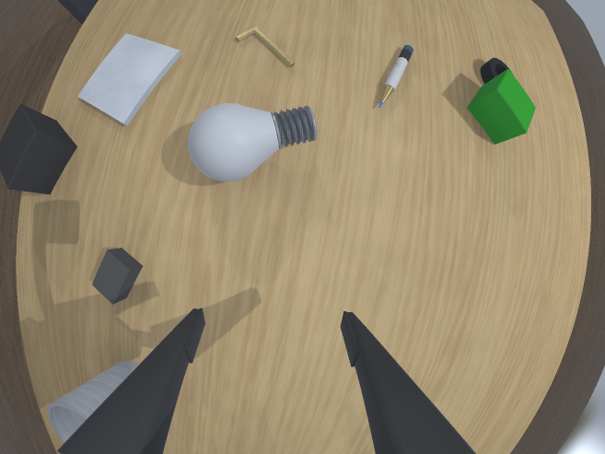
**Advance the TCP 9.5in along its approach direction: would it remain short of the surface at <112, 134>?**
No.

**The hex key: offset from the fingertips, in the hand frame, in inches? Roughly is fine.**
0 left, 7 up, 5 forward

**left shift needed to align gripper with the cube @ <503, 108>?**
No.

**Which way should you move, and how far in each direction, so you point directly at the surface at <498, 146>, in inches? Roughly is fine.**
9 right, 4 up

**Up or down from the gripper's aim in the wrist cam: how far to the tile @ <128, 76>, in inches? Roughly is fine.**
6 up

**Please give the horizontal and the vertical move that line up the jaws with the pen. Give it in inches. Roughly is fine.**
4 right, 6 up

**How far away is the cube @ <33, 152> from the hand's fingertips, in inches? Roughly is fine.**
9

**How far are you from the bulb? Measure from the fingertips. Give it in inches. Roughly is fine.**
4

